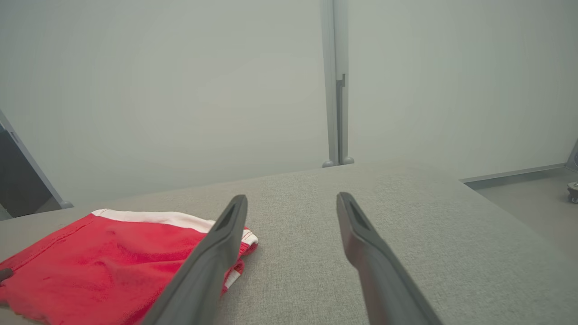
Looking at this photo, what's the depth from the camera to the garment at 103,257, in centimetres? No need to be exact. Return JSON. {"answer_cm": 26}
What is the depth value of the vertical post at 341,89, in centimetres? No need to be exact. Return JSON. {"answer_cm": 64}
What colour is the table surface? The table surface is grey.
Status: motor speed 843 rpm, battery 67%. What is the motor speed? The motor speed is 843 rpm.
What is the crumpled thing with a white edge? A piece of fabric
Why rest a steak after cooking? Resting lets the juices settle back through the meat so it stays moist when cut.
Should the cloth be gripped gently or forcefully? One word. Gently
